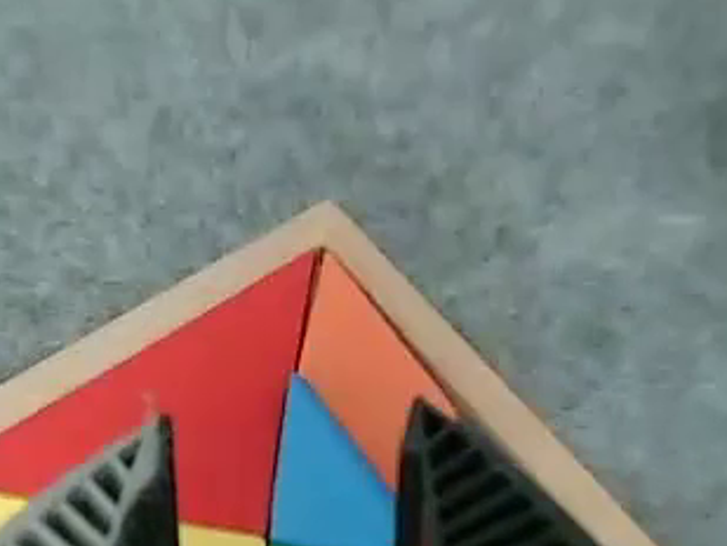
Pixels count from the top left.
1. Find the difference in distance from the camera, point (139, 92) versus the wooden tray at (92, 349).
0.056 m
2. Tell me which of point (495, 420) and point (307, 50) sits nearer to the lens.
point (495, 420)
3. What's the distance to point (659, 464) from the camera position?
0.228 m
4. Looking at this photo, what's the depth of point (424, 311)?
0.236 m
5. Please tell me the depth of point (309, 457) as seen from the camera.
0.213 m
